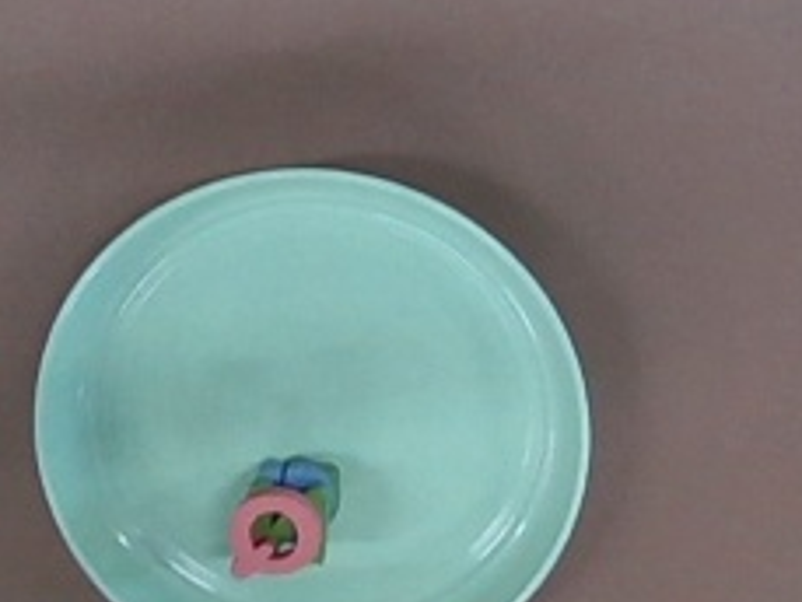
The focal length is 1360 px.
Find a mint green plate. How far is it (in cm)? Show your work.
Location: (302, 309)
Edges: (36, 427), (590, 427)
Size in the image = 590 - 36 = 554 px
True size ≈ 19.7 cm
Distance = focal length × true size / size in the image = 1360 × 19.7 / 554 = 48.4 cm
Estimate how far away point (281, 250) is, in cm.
48.5
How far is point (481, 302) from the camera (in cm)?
48.9
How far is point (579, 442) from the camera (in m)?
0.48
